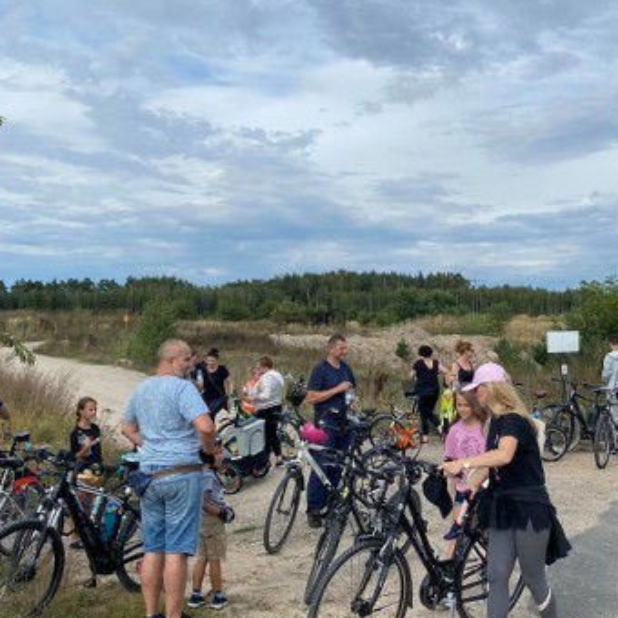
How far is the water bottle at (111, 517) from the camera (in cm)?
625.0
